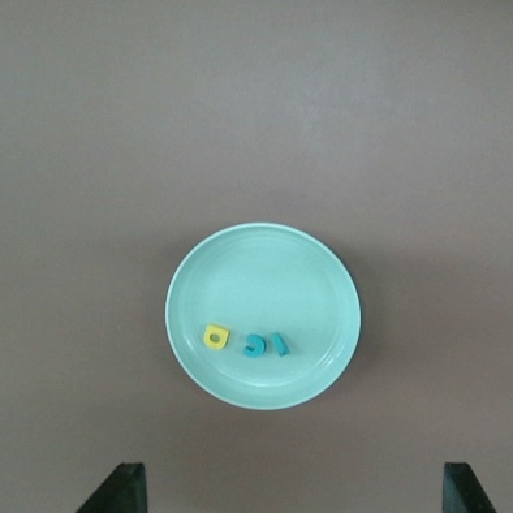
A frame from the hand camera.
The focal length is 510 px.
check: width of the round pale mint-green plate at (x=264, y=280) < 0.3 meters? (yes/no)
Yes

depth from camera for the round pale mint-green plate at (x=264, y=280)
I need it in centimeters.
52.6

